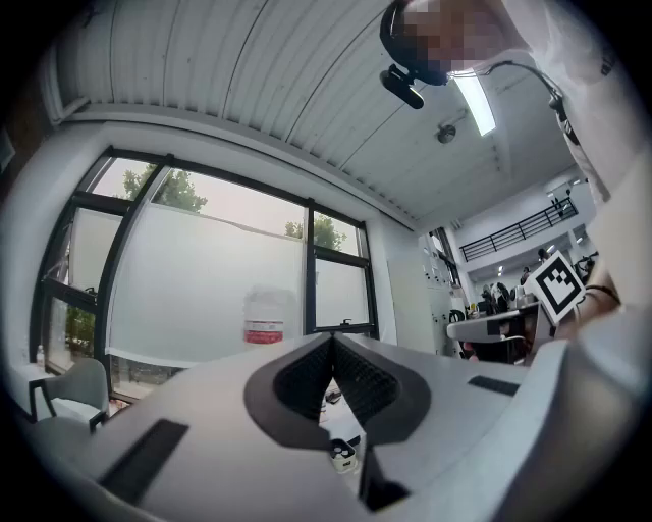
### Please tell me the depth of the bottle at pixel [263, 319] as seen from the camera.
~0.61 m.

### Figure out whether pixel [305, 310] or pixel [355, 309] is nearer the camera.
Pixel [305, 310].

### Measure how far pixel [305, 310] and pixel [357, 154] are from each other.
~1.72 m.

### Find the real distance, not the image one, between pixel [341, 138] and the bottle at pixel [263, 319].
~1.72 m.

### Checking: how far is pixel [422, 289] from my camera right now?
~1.39 m.

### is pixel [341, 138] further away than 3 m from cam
No.

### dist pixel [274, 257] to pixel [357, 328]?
~1.14 m.

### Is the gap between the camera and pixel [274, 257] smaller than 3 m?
Yes.

